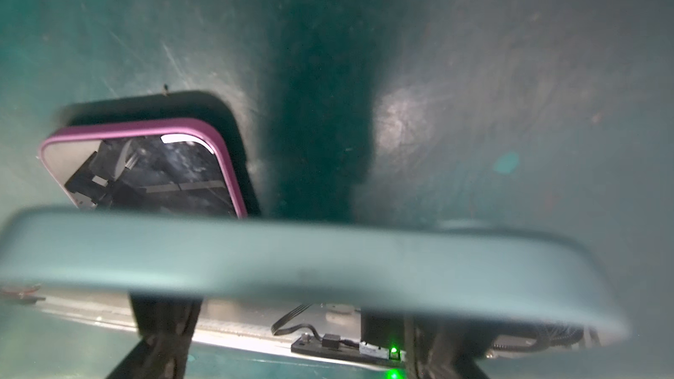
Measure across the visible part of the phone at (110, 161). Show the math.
Actual size ≈ 7.4 cm
Edge pixels: (39, 157), (233, 169)
Size in the image = √((233 − 39)² + (169 − 157)²) = 194 px
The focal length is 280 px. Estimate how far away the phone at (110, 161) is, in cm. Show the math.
Depth = focal length × actual size / size in the image = 280 × 7.4 / 194 = 10.7 cm
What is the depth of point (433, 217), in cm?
12.6
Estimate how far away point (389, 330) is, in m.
0.087
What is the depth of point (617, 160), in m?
0.105
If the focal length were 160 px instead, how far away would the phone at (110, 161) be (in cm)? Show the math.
Depth = focal length × actual size / size in the image = 160 × 7.4 / 194 = 6.1 cm
